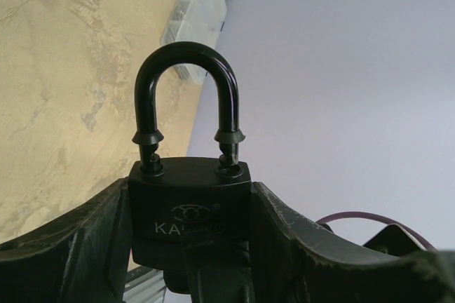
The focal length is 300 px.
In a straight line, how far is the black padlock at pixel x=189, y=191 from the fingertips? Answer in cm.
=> 2.7
